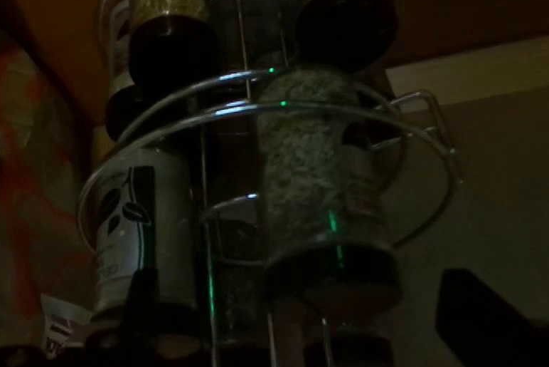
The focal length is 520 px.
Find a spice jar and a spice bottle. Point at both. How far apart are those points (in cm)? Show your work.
Spice jar: pixel (173, 40), depth ≈ 24.5 cm
Spice bottle: pixel (346, 26), depth ≈ 24.5 cm
Difference in the image plane ≈ 8.2 cm
Depth difference = 24.5 - 24.5 = 0.0 cm
Total distance = √(difference in the image plane² + depth difference²) = √(8.2² + 0.0²) = 8.2 cm
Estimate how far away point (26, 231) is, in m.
0.300
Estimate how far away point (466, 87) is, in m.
0.378
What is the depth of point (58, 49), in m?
0.375
